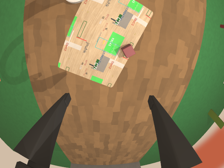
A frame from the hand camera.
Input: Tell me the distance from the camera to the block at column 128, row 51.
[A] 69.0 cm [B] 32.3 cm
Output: B
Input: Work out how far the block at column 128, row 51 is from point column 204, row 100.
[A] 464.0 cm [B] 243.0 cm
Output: B
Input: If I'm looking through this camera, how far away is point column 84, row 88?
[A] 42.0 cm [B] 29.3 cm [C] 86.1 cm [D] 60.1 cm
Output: A
